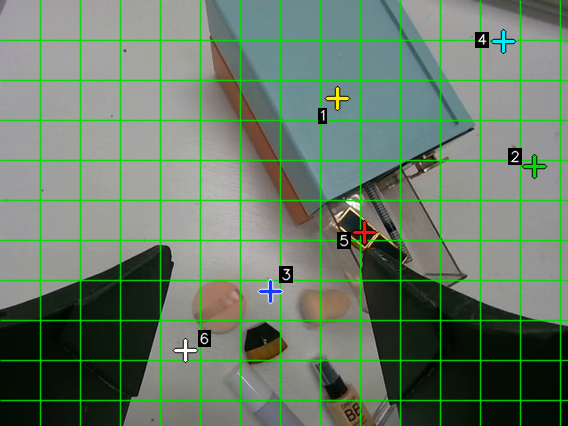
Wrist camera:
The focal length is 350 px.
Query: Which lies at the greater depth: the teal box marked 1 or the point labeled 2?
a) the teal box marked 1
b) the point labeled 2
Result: b
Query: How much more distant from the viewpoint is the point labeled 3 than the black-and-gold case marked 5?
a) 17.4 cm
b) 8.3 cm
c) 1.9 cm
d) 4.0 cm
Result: b
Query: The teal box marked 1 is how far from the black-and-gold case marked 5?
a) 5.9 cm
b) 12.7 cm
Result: b
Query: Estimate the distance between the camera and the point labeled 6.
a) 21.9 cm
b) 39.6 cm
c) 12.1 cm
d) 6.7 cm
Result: b
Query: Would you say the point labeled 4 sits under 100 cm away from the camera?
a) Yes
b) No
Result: a
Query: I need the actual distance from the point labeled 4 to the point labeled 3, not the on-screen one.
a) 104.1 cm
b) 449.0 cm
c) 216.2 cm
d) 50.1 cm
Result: d
